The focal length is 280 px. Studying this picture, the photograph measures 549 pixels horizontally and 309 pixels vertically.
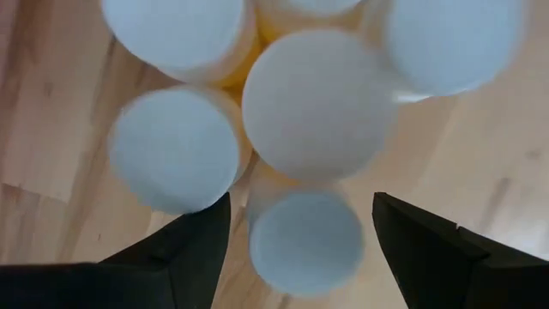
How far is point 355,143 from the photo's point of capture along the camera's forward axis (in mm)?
82

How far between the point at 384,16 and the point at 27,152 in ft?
0.584

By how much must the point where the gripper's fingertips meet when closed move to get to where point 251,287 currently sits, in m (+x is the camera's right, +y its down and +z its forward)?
(-0.027, 0.061, 0.056)

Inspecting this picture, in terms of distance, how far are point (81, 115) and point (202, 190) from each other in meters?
0.105

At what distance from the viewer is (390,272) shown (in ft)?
0.549

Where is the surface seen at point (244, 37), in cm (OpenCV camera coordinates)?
(-1.0, -3.3, 7.8)

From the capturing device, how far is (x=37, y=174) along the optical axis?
146 mm

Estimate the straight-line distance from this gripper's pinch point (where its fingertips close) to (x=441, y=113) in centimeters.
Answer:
9.6

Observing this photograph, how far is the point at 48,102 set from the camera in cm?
13.9

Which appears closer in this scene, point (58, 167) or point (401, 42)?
point (401, 42)

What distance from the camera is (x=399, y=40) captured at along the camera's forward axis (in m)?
0.073

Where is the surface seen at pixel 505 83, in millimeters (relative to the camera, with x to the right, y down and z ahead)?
(122, -38, 147)

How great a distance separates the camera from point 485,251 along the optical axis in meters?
0.061

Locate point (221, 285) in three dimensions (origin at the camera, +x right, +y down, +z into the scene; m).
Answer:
(-0.034, 0.078, 0.164)

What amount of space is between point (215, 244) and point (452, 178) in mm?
139

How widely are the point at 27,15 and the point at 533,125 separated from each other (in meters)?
0.267

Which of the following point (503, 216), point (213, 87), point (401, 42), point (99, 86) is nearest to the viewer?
point (401, 42)

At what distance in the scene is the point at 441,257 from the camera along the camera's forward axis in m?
0.068

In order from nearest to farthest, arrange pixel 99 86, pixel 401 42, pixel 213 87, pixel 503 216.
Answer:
pixel 401 42 < pixel 213 87 < pixel 99 86 < pixel 503 216

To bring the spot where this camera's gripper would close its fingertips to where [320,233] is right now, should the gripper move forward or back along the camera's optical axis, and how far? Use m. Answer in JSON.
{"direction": "back", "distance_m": 0.026}

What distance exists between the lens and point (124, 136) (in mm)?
75

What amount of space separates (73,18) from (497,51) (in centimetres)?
17.2

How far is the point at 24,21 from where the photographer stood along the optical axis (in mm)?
131

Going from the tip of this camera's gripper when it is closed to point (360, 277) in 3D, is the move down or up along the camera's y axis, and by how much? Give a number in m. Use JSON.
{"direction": "down", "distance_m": 0.056}

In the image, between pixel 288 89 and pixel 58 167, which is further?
pixel 58 167

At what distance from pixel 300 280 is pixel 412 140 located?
10.4 centimetres

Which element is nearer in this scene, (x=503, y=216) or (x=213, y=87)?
(x=213, y=87)
